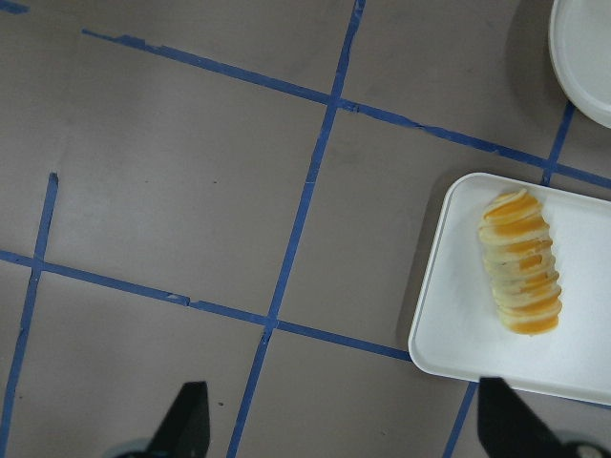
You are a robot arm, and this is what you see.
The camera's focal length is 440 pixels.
Query: Could you estimate how far the surface at 408,60 is from the camera? Reply in plain English.
Result: The camera sees the surface at 408,60 at a depth of 440 mm.
Query: Compute the depth of the surface at 231,89 in camera coordinates. Reply in plain English.
Result: The depth of the surface at 231,89 is 435 mm.
Query: Say the depth of the surface at 451,181. Reply in plain English.
Result: Along the camera's viewing axis, the surface at 451,181 is 461 mm out.
Query: please estimate depth for the surface at 401,219
Reply in plain English.
Result: In camera coordinates, the surface at 401,219 has a depth of 464 mm.
Query: Please determine how far apart the surface at 177,39 and the surface at 231,89 are. Reply in plain English.
Result: Between the surface at 177,39 and the surface at 231,89, the distance is 69 mm.
Query: How far back from the lens is the surface at 48,208? Reply in plain English.
Result: Seen from the camera, the surface at 48,208 lies at a depth of 443 mm.
Query: depth of the surface at 41,140
Reply in plain English.
Result: From the lens, the surface at 41,140 is about 432 mm away.
Query: I want to know how far the surface at 401,219 is from the surface at 41,140. Reply in plain English.
Result: distance from the surface at 401,219 to the surface at 41,140 is roughly 370 mm
